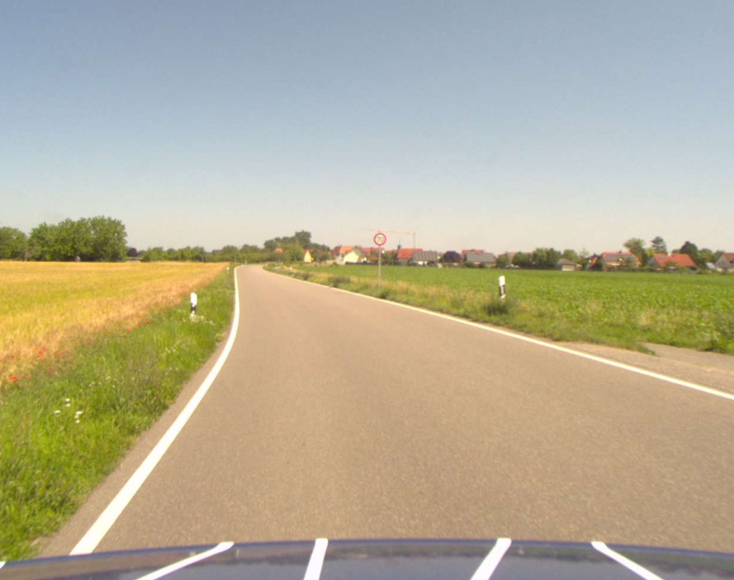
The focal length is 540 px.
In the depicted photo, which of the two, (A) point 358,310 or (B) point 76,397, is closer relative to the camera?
(B) point 76,397

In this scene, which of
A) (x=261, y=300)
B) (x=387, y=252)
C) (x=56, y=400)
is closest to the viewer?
(x=56, y=400)

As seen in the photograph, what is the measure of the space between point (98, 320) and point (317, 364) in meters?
7.84

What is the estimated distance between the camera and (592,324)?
660 inches

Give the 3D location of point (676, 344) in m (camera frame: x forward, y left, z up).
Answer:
(12.76, -6.83, -1.19)

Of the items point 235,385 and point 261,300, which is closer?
point 235,385

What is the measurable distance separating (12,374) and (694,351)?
1276 centimetres

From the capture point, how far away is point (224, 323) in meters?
14.4

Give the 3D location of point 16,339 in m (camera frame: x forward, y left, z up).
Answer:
(10.68, 7.34, -1.02)

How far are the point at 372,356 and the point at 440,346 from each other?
154 cm

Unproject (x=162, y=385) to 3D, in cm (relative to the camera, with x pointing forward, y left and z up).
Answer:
(621, 245, -112)

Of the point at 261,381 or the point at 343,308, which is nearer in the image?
the point at 261,381

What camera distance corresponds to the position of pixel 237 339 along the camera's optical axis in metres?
12.3

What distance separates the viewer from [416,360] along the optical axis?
9.13 m

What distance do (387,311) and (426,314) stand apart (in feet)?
5.39

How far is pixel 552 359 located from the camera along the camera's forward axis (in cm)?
895

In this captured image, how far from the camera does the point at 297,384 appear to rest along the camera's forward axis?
758cm

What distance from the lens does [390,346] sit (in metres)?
10.8

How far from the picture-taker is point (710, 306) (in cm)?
2973

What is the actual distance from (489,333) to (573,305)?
64.1 ft

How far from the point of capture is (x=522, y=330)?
11.5 meters

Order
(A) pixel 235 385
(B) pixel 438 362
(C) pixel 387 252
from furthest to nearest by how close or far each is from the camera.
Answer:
(C) pixel 387 252
(B) pixel 438 362
(A) pixel 235 385

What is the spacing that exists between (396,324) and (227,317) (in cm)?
494
